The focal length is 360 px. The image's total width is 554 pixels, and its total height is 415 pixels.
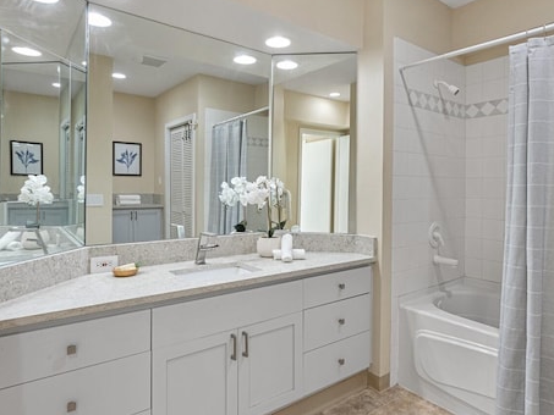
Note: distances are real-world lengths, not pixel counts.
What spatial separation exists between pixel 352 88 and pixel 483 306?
1.94 m

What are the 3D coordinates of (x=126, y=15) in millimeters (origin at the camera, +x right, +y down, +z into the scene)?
(-837, -1079, 2002)

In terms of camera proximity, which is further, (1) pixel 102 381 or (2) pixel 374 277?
(2) pixel 374 277

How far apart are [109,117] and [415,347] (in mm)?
2334

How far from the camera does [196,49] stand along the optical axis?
2.29 m

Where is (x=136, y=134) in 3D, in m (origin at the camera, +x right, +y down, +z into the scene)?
(-0.81, -0.43, 2.12)

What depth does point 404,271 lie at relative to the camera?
2.48 metres

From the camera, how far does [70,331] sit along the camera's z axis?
137cm

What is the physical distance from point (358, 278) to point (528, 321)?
0.90m

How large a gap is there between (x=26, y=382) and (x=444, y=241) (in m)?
2.67

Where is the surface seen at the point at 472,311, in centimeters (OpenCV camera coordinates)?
(151, 80, 277)

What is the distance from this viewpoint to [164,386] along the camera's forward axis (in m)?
1.58

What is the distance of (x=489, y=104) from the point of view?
2.82m

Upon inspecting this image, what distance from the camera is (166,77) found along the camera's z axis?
2.20m

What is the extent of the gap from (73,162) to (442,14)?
2778 mm

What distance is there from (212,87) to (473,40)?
6.69 ft

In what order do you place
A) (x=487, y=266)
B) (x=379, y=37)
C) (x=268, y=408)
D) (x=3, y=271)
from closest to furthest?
(x=3, y=271)
(x=268, y=408)
(x=379, y=37)
(x=487, y=266)

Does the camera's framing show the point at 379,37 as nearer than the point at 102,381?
No

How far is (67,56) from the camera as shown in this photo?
1.84 metres

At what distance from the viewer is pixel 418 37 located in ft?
8.22

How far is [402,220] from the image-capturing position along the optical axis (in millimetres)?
2447

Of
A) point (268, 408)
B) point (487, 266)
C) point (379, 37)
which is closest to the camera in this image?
point (268, 408)

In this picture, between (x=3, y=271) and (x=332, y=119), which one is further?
(x=332, y=119)
